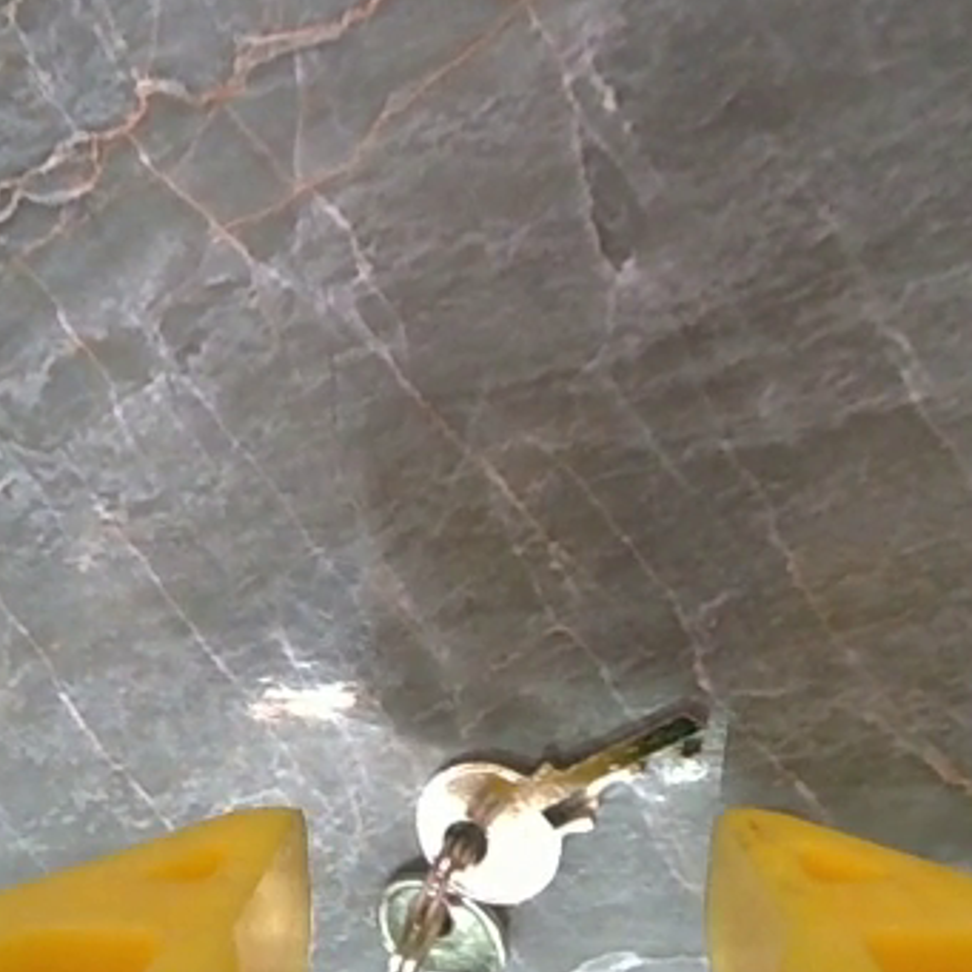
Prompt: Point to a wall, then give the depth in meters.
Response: No wall in this image.

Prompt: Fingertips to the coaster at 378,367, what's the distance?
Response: Not in this picture.

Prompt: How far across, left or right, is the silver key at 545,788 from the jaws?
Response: Right: 0.003 m.

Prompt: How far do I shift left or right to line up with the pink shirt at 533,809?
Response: Not in view.

